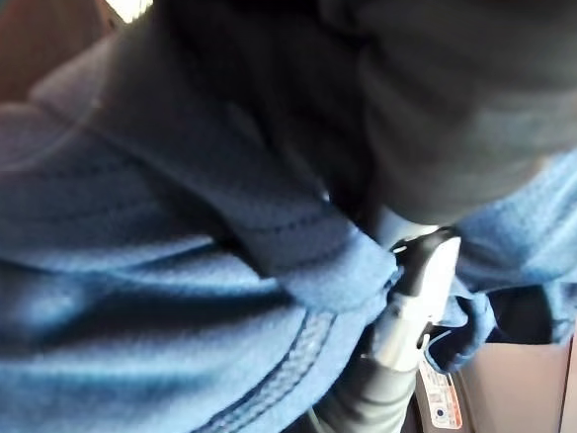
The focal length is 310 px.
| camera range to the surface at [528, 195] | 9.4cm |
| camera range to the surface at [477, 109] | 5.9cm |
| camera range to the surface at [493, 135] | 6.3cm |
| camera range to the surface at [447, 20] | 5.4cm |
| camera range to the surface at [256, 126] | 8.1cm |
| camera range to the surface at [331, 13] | 6.8cm |
